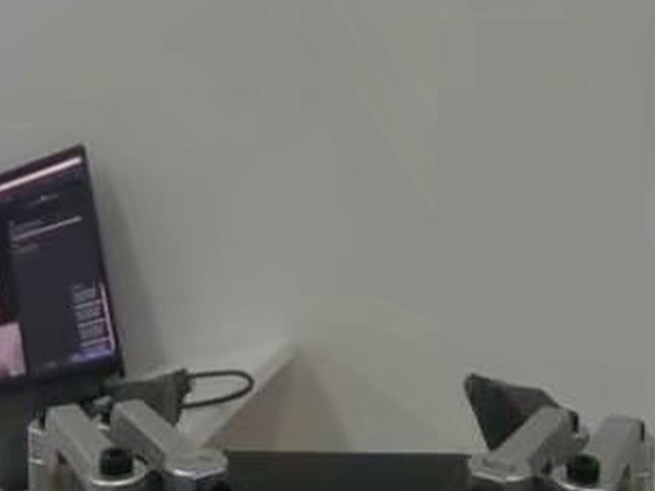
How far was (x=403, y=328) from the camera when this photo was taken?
713mm

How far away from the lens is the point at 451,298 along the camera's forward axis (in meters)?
0.695

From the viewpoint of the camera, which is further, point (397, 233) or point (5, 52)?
point (5, 52)

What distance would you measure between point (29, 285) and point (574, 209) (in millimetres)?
594

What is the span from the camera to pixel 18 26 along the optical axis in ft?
2.688

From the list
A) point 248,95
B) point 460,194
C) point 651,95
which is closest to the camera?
point 651,95

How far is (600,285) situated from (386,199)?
212 mm

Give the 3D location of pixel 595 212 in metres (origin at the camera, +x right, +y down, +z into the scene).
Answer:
(0.241, -0.031, 0.645)

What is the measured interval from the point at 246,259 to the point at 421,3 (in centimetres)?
31.5

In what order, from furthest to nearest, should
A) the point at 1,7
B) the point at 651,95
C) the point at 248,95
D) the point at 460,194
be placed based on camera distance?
the point at 1,7 > the point at 248,95 > the point at 460,194 > the point at 651,95

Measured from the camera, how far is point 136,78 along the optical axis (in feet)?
2.551

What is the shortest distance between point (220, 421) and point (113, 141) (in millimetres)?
395

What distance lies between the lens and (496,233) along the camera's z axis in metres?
0.675

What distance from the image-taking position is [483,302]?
26.98 inches

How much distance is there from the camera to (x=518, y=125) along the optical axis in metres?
0.657

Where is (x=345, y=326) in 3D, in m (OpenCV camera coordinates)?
(0.018, 0.082, 0.732)

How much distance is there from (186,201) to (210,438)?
0.323 m

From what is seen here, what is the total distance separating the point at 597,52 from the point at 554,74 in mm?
40

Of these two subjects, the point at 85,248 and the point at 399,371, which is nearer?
the point at 399,371

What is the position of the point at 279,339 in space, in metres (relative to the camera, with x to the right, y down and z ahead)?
(-0.052, 0.099, 0.757)

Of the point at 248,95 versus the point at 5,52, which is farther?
the point at 5,52

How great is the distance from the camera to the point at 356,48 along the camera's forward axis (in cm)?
69.6

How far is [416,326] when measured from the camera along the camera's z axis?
0.709 m
